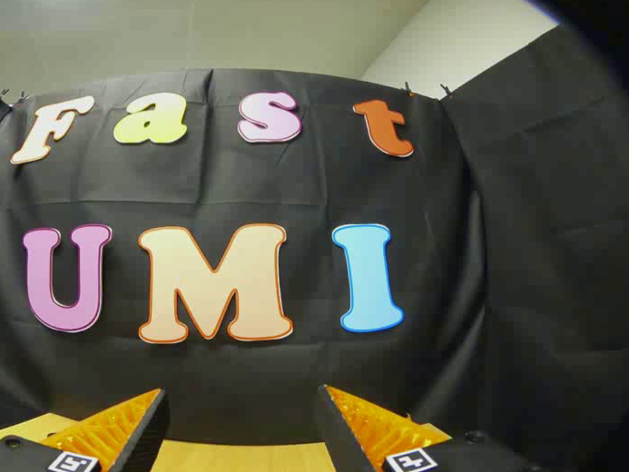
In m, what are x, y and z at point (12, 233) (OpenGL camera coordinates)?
(-0.745, 0.035, -0.432)

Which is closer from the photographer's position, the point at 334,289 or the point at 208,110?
the point at 334,289

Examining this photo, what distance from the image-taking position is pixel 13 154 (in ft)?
1.491

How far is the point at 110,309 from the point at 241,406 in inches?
16.20

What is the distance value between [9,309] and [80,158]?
50.9cm

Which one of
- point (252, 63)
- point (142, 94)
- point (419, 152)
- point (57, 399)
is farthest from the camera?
point (252, 63)

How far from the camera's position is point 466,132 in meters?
1.022

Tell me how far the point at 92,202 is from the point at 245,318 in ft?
1.669

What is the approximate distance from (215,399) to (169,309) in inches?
10.64

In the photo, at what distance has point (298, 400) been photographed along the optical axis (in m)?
0.589

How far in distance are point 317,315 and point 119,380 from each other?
52.1 centimetres

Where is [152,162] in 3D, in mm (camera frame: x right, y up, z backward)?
(-420, 239, -669)

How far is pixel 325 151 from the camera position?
84.2 centimetres

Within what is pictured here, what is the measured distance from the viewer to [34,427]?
11.96 inches

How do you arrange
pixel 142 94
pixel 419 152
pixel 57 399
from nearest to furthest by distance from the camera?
1. pixel 57 399
2. pixel 142 94
3. pixel 419 152

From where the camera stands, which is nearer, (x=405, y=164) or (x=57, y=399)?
(x=57, y=399)

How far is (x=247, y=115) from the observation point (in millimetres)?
833

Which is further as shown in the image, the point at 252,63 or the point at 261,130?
the point at 252,63

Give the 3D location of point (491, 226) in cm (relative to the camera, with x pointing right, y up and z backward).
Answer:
(60.0, 5.2, -84.2)

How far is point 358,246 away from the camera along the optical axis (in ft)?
2.424

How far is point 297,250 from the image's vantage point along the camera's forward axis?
27.44 inches

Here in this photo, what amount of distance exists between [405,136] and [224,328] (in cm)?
92.4

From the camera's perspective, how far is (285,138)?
830 millimetres
